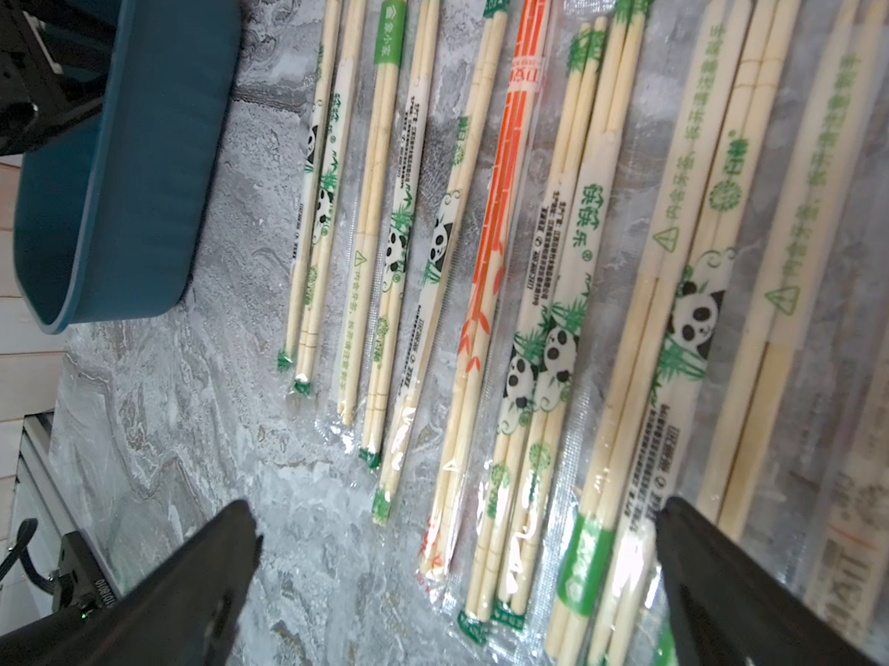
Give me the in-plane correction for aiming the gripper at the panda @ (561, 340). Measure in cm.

3.1 centimeters to the right and 1.0 centimeters up

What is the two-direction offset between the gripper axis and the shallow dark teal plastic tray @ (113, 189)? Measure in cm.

19.5 centimeters to the left and 2.8 centimeters up

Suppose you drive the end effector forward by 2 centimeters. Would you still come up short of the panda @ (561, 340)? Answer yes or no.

yes

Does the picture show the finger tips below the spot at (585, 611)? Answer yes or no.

no

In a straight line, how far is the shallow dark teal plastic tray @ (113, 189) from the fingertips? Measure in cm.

25.8 centimeters

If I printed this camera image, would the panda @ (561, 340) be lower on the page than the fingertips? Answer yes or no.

no

